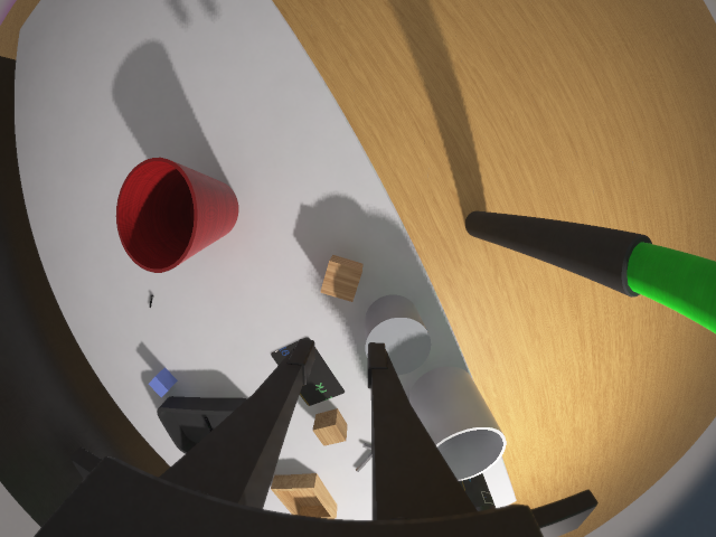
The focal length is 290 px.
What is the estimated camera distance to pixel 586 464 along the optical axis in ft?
4.09

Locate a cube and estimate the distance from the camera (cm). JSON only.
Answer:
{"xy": [330, 427], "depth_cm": 30.4}

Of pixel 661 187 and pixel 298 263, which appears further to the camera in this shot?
pixel 661 187

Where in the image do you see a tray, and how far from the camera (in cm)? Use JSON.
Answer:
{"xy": [194, 424], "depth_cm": 34.8}

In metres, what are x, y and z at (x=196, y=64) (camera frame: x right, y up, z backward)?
(-0.189, 0.239, -0.242)

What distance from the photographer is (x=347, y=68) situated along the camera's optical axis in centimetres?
81.0

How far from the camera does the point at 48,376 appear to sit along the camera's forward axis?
29.6 centimetres

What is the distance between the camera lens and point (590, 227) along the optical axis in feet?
1.18

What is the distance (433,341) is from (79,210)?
52.4 cm

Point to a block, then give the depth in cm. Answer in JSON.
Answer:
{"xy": [341, 278], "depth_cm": 26.3}

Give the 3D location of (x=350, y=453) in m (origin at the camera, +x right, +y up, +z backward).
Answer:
(-0.010, -0.262, -0.352)

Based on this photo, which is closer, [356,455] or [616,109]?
[356,455]

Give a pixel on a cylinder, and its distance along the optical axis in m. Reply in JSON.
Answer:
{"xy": [398, 332], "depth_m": 0.241}

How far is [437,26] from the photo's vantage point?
75.8 cm

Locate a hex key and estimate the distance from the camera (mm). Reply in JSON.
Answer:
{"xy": [367, 459], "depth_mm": 347}

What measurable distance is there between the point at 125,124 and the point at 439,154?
0.86 metres

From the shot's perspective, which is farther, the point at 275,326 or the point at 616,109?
the point at 616,109

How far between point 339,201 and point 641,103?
1.66 metres

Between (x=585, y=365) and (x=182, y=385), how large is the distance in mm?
1562

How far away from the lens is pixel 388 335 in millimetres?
242

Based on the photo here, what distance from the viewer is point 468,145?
2.826 feet

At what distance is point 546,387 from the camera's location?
3.513 feet

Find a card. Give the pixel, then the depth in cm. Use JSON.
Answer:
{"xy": [318, 380], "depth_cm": 32.3}
